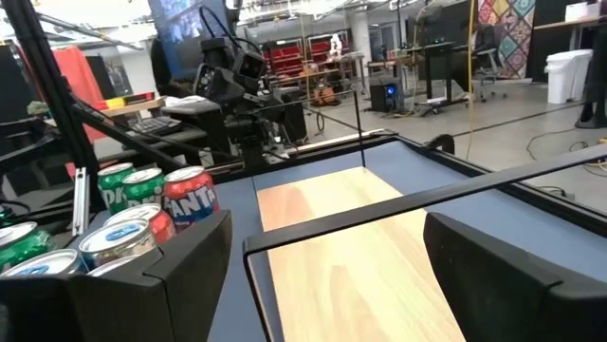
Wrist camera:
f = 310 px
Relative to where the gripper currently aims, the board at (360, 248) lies 4.1 centimeters right and 11.9 centimeters down.
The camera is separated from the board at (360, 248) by 30.0 centimeters.
